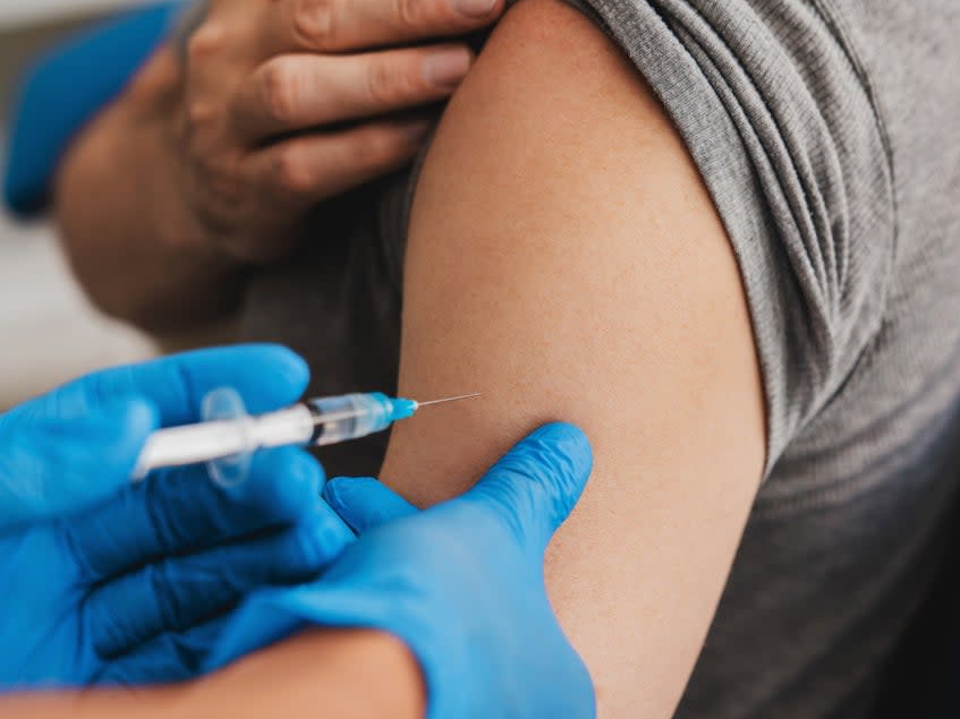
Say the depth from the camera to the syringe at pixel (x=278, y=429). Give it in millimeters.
I'd say 430 mm.
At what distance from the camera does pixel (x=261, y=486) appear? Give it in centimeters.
41.5 cm.
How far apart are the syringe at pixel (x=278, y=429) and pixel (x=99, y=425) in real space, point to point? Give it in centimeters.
Around 5.4 cm, point to point.
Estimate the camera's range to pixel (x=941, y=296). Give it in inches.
It's roughly 21.1 in from the lens.
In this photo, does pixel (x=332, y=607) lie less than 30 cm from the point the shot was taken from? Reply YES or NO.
NO
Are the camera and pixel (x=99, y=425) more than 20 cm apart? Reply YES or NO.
YES
